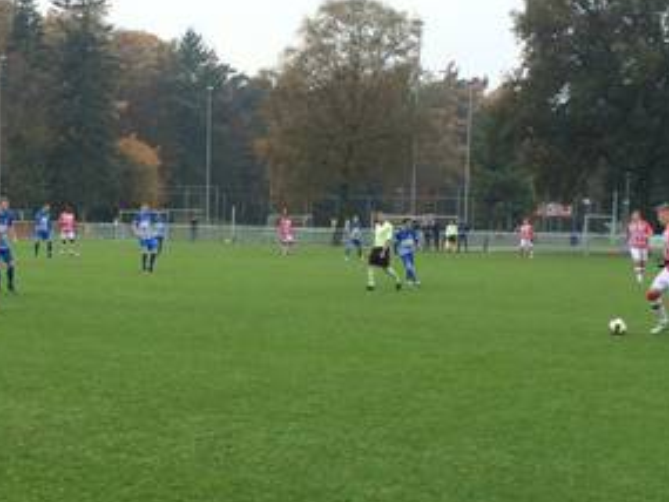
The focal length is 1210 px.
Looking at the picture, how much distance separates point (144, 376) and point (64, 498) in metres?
5.06

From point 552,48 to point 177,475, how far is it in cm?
5868

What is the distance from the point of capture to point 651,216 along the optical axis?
249ft

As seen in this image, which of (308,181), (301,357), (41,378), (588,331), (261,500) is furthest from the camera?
(308,181)

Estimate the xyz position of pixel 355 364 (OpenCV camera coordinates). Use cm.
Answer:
(22, 128, 1373)

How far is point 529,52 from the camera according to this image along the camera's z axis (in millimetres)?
64835

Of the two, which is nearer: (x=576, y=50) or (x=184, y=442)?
(x=184, y=442)

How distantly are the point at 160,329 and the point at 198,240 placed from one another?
6045cm

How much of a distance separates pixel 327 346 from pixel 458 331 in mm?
3104

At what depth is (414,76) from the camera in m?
78.2

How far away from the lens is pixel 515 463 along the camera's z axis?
859cm

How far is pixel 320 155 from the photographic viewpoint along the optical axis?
75.6m

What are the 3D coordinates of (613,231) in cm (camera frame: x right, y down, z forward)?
(1595, -114, 7246)

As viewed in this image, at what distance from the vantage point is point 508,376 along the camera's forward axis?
1310cm

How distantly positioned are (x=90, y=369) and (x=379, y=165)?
6460cm

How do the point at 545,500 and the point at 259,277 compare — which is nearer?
the point at 545,500

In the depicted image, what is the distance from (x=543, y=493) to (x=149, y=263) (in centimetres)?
2699

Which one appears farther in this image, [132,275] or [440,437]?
[132,275]

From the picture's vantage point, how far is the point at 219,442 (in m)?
8.91

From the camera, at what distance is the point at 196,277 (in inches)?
1234

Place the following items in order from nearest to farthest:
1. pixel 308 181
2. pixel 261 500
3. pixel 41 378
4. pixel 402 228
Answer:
pixel 261 500
pixel 41 378
pixel 402 228
pixel 308 181

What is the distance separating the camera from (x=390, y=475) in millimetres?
8079

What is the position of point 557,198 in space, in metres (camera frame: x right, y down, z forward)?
(11.86, -2.83, 67.21)
